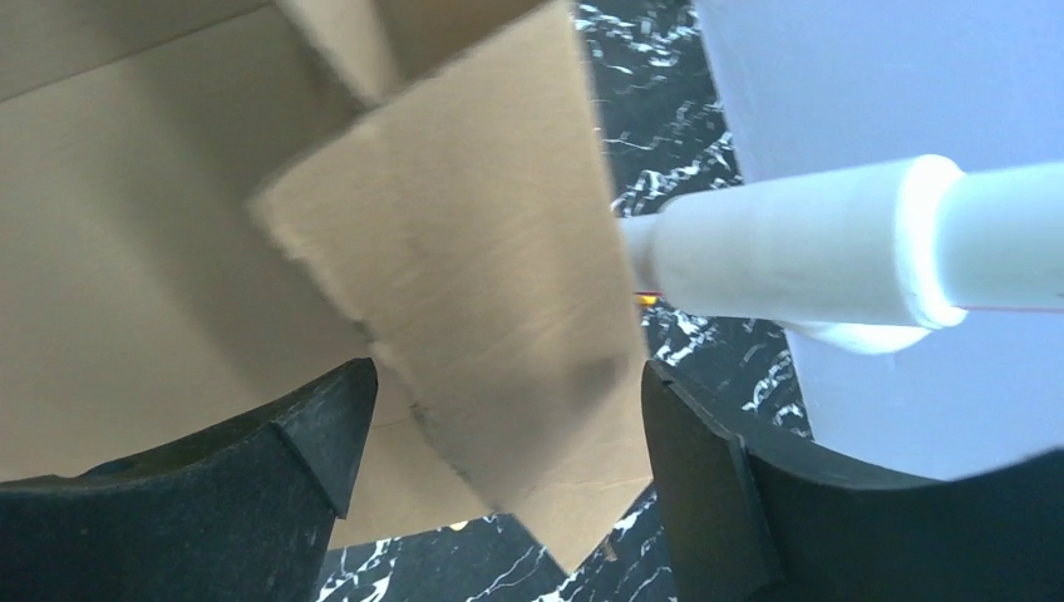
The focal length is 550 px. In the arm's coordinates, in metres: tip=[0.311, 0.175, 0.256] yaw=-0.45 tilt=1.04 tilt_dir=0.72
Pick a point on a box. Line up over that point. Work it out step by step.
Box: at (503, 326)
Spot straight below the gripper: (504, 370)
Offset right in the picture ~ -0.013 m
Offset up in the picture ~ 0.011 m
Picture right, in the arm's axes = (cos(yaw), sin(yaw)) = (cos(-0.45), sin(-0.45)) = (0.900, -0.435)
Picture up, in the arm's axes = (-sin(yaw), cos(yaw)) = (0.435, 0.900)
Move = offset right * picture right + offset up * picture up = -0.013 * (0.900, -0.435) + 0.011 * (0.435, 0.900) = (-0.007, 0.016) m
Goal = tip + move = (0.311, 0.175) + (-0.007, 0.016) = (0.304, 0.191) m
Length of the move = sqrt((-0.007)**2 + 0.016**2) = 0.017 m
Lined up already (within 0.02 m)? 0.017 < 0.02, so yes
